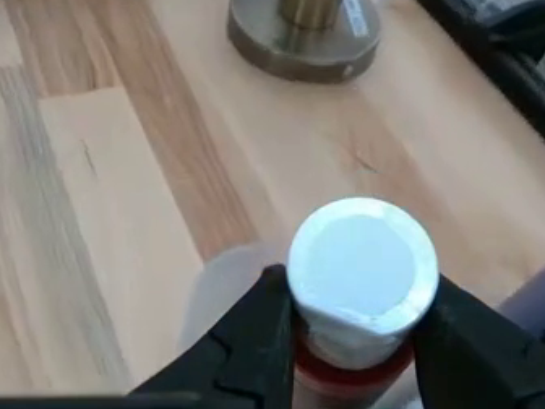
depth diff point (x=304, y=44) - point (x=201, y=171): 4 cm
point (x=283, y=133) ↔ point (x=440, y=387) distance: 22 cm
the white cap @ (x=352, y=344) to point (x=519, y=202) straight line: 23 cm
3D dist point (x=201, y=171) to point (x=119, y=391): 11 cm
depth to point (x=484, y=395): 7 cm
the white cap @ (x=352, y=344) camera range: 9 cm
point (x=484, y=395) → point (x=304, y=44) length: 27 cm
point (x=519, y=202) distance from viewpoint: 29 cm
